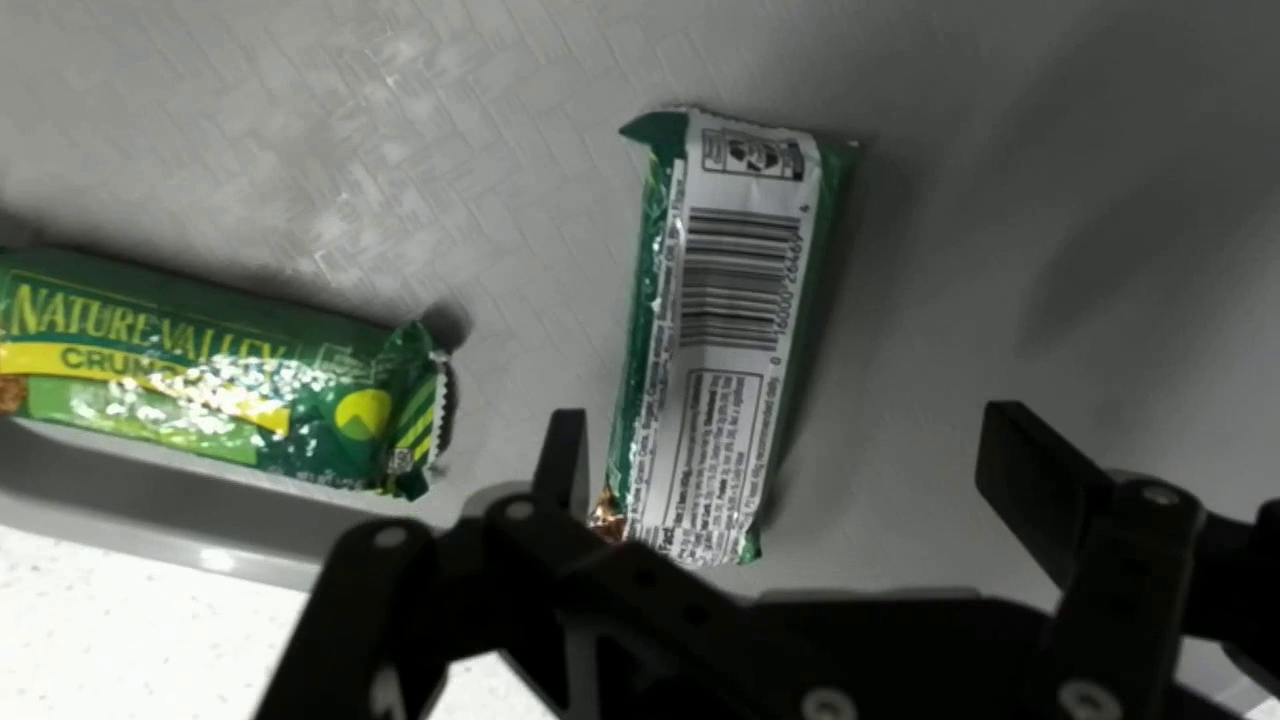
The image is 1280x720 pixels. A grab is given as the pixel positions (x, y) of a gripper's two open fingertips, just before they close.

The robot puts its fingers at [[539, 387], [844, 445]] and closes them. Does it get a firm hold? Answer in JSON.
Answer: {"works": true}

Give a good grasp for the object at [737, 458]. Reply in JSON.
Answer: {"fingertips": [[581, 326], [826, 368]]}

